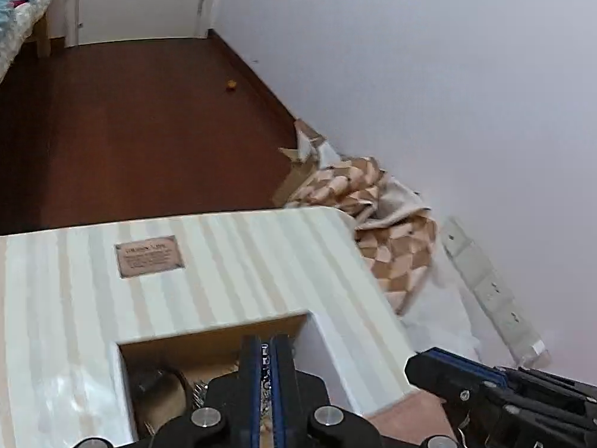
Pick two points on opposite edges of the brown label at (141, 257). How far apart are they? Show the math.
True size: about 7.4 cm
Edges: (118, 261), (179, 251)
Apparent size = sqrt((179 - 118)^2 + (261 - 251)^2) = 62 px
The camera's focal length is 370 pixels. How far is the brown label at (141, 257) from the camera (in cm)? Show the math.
Depth = focal length * true size / apparent size = 370 * 7.4 / 62 = 44.2 cm
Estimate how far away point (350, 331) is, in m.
0.404
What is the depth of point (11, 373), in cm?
28.3
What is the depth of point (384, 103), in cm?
97.5
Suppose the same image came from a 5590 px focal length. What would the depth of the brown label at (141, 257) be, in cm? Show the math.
Depth = focal length * true size / apparent size = 5590 * 7.4 / 62 = 667.2 cm
